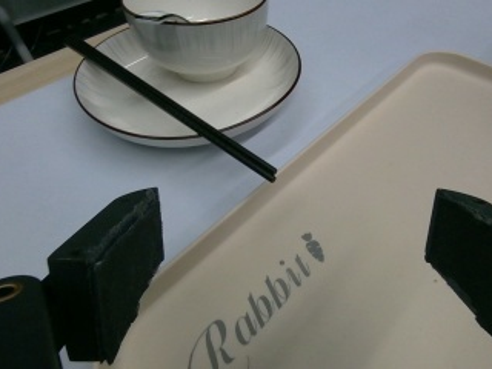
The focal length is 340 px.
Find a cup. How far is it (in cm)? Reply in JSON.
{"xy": [202, 45], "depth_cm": 24.0}
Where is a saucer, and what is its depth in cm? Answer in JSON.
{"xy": [236, 102], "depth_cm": 28.2}
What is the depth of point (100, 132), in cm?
26.8
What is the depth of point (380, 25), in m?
0.389
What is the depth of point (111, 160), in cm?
25.0
